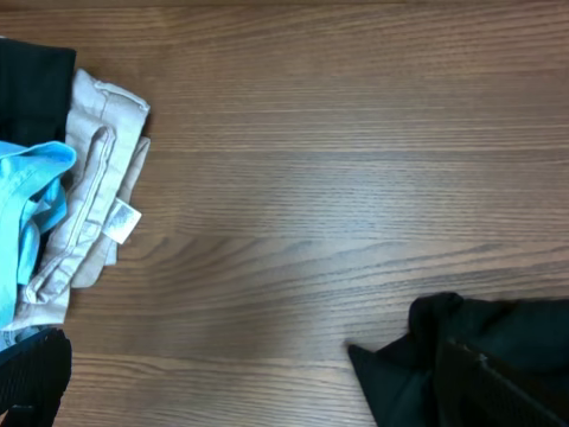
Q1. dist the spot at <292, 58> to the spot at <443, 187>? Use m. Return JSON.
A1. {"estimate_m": 0.207}

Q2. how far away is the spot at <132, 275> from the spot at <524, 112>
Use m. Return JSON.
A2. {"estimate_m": 0.436}

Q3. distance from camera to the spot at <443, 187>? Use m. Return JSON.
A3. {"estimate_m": 0.401}

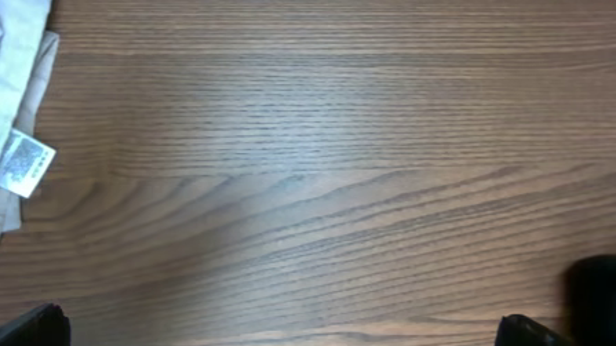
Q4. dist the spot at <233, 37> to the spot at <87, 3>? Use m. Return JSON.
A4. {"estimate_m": 0.104}

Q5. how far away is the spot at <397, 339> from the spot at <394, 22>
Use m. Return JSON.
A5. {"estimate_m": 0.252}

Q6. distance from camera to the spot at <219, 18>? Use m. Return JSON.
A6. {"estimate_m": 0.326}

